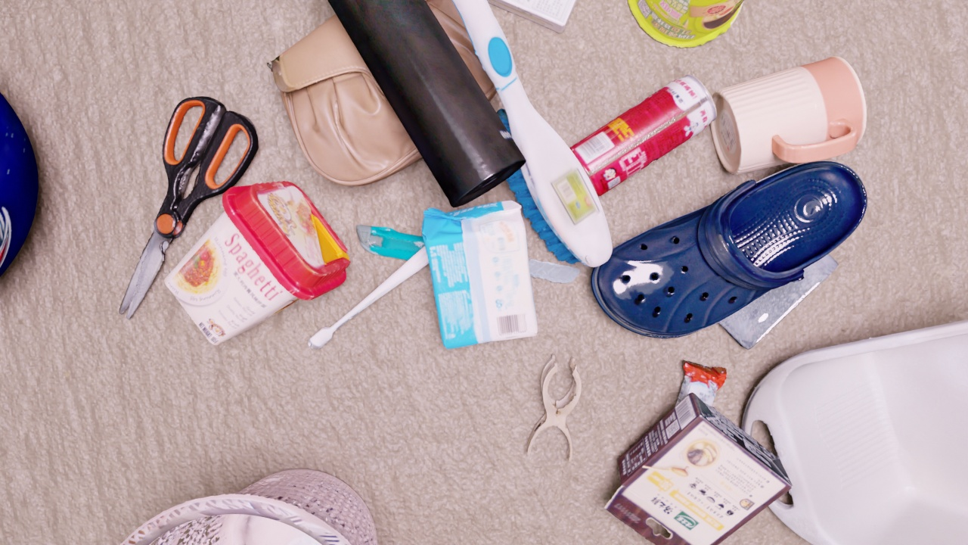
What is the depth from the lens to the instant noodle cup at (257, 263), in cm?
62.7
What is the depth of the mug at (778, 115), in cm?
60.8
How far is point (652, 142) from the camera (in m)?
0.61
